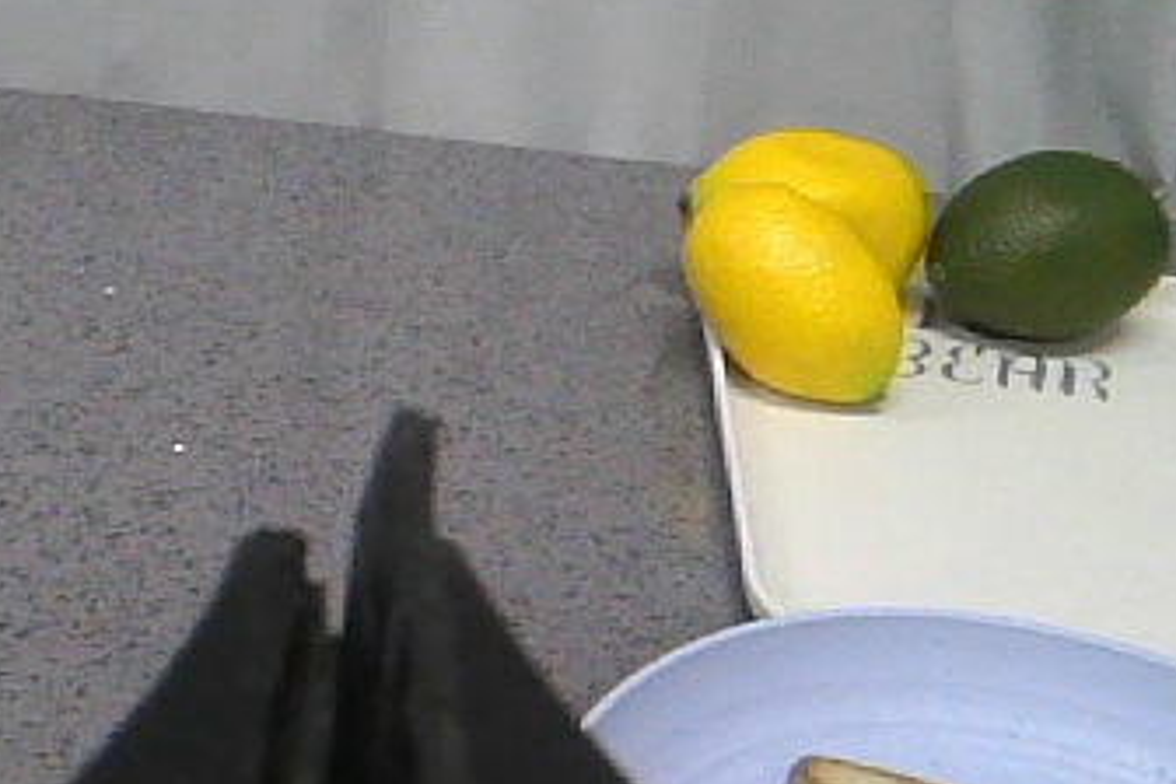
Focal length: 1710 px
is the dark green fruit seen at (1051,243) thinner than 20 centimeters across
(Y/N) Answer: Y.
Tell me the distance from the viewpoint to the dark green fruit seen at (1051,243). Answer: 0.586 meters.
